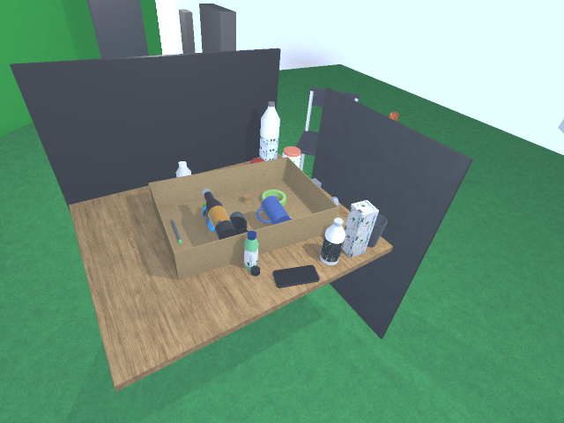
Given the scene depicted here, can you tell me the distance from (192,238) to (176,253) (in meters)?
0.22

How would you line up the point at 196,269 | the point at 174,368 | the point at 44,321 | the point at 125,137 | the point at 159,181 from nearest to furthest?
1. the point at 196,269
2. the point at 159,181
3. the point at 125,137
4. the point at 174,368
5. the point at 44,321

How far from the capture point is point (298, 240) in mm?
1201

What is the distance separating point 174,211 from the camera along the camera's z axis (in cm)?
128.9

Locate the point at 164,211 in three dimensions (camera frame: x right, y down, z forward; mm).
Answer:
(-464, -2, 1284)

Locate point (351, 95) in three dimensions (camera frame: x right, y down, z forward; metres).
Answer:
(0.575, -0.963, 2.704)

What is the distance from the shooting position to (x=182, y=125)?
1.43 metres

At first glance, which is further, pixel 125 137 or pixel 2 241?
pixel 2 241

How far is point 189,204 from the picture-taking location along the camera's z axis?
1331mm

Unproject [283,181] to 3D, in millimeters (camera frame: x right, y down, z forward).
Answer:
(6, -142, 1524)

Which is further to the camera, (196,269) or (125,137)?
(125,137)

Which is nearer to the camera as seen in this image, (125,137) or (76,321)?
(125,137)

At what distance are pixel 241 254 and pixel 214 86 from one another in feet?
2.53

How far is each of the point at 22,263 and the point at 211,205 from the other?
1.79 meters

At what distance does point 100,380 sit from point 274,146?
1.42 meters

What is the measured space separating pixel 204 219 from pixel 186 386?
0.92 metres

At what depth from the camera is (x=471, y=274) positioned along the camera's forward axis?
236.4cm

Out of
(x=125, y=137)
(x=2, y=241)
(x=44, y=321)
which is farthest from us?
(x=2, y=241)

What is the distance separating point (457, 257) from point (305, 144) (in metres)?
1.50

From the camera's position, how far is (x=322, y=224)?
1.22 metres

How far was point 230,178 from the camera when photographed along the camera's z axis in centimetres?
138.4

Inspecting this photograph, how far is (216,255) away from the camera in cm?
104.3

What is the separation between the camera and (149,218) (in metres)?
1.25
